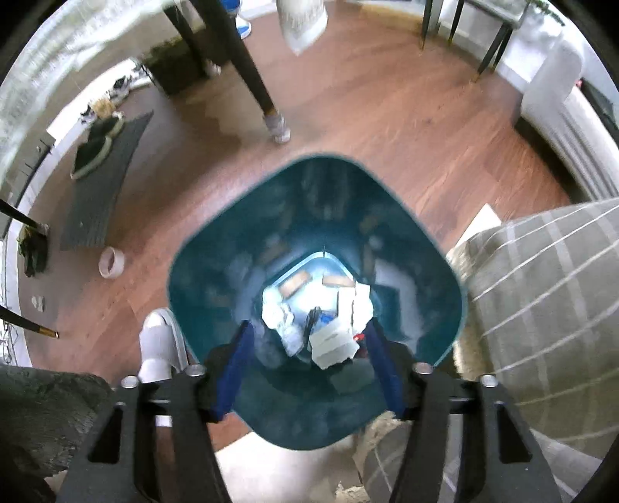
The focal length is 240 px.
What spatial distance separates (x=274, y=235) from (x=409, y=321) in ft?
0.697

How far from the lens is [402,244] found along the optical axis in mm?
237

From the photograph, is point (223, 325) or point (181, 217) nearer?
point (223, 325)

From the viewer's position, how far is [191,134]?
0.594 meters

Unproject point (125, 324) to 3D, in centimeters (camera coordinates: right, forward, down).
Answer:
(-48.3, 47.4, 16.8)

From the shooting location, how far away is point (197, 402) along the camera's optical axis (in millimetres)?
60

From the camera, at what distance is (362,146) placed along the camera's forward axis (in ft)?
1.781

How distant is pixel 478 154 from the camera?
52.7 centimetres

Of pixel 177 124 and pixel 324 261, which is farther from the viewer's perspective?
pixel 177 124

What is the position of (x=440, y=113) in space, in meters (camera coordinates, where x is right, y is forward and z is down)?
(0.424, 0.568, -0.475)

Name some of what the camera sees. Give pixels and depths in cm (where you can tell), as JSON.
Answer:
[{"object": "dark mat", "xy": [105, 185]}, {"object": "white carton", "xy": [332, 342], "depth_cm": 35.5}, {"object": "grey checked cloth", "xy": [542, 290]}, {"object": "white shoe", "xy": [160, 340], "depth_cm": 41.1}, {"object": "dark desk leg", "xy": [251, 69], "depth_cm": 34.5}, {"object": "wood floor", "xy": [386, 116], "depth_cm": 56.7}]

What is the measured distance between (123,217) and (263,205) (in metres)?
0.598

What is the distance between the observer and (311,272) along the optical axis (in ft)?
1.549

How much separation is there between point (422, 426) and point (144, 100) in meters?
1.274

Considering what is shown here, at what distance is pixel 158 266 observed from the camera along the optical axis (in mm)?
503

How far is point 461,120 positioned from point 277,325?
0.823 m

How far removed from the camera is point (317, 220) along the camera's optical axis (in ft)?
1.166

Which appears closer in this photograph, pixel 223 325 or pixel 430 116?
pixel 223 325
